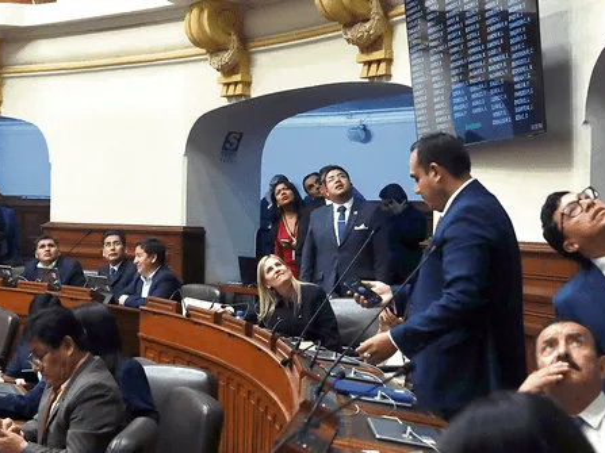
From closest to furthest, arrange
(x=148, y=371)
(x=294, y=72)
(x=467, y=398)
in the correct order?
(x=467, y=398)
(x=148, y=371)
(x=294, y=72)

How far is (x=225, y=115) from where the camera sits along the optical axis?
829 centimetres

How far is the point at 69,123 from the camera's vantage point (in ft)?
29.8

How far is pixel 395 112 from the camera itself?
11216 mm

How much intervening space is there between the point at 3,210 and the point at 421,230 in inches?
173

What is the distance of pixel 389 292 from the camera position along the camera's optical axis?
3.36 meters

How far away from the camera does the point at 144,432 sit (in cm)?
286

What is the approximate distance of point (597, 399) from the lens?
2.18m

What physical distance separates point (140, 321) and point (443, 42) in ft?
7.89

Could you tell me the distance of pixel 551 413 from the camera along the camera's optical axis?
1.04 m

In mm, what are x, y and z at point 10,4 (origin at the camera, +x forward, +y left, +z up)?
(9192, 2577, 1957)

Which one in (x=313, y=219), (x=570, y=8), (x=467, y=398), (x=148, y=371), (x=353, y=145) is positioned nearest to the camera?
(x=467, y=398)

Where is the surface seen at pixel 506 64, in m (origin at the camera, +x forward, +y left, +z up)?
(4.64, -0.91, 0.72)

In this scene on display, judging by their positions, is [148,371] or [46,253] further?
[46,253]

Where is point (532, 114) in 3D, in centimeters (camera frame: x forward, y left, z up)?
(456, -100, 49)

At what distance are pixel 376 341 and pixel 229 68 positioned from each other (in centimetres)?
527

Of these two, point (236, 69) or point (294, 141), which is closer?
point (236, 69)

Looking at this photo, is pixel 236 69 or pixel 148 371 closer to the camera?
pixel 148 371

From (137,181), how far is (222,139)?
0.79 metres

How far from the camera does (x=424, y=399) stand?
277 cm

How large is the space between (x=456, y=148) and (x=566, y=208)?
33cm

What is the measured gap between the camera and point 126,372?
124 inches

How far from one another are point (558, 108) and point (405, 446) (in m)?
2.86
